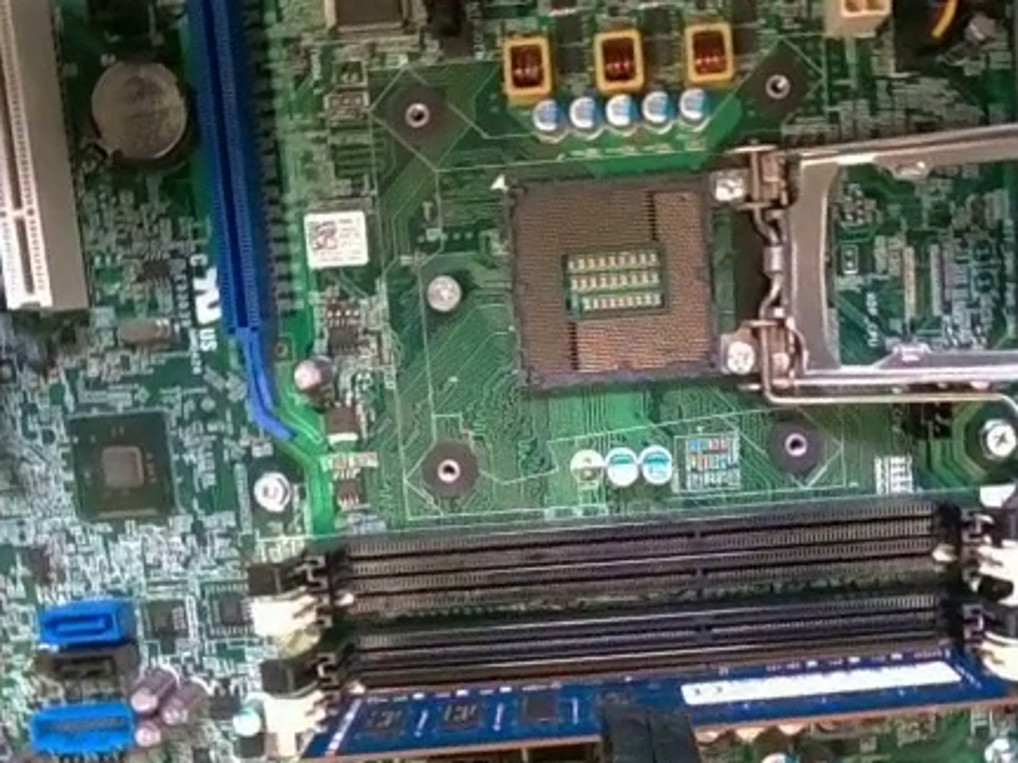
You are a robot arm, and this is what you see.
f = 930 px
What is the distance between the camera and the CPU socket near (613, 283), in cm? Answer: 19.8 cm
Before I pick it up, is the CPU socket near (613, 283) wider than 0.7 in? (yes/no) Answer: Yes
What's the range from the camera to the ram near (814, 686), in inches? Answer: 7.2 in
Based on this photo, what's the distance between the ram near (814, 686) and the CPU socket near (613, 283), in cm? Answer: 9.2 cm
